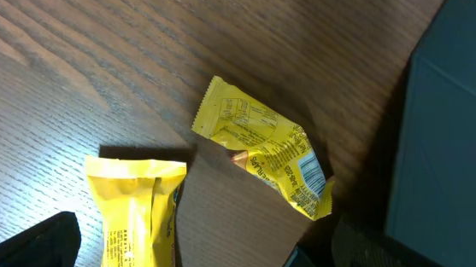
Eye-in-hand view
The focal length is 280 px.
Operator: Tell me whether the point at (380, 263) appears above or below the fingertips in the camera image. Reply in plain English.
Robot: The point at (380, 263) appears below the fingertips in the camera image.
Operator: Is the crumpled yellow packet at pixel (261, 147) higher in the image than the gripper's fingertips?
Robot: Yes.
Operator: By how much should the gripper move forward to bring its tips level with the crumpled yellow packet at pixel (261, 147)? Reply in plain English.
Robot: The forward offset of the crumpled yellow packet at pixel (261, 147) from the gripper's fingertips along the approach axis is 8.2 cm.
